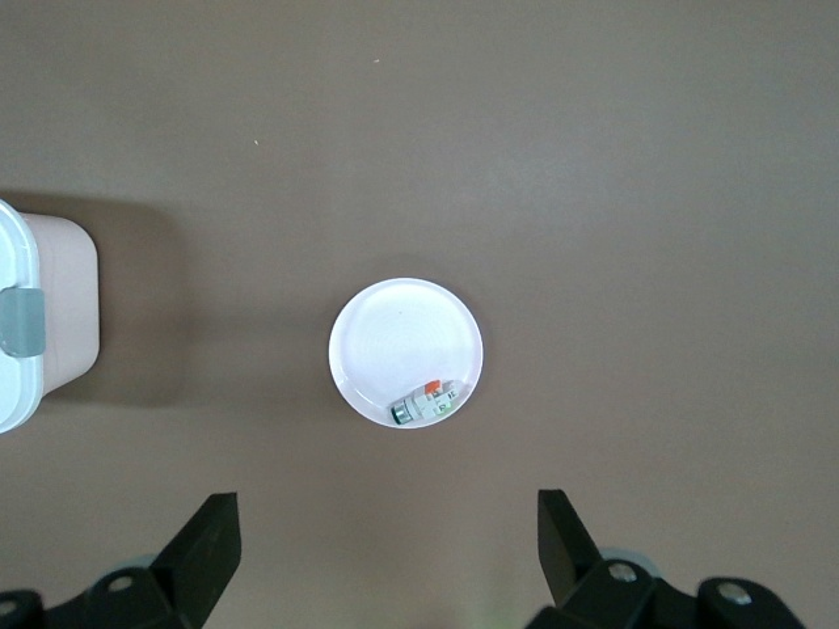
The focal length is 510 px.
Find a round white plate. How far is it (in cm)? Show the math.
Location: (393, 334)
Edge pixels: (351, 299), (459, 406)
Span in pixels = √((459 - 351)² + (406 - 299)²) = 152 px
True span ≈ 18.5 cm
Distance = focal length × true span / span in pixels = 510 × 18.5 / 152 = 62.1 cm
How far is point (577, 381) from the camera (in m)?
0.630
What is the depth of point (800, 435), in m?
0.636
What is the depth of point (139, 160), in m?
0.597
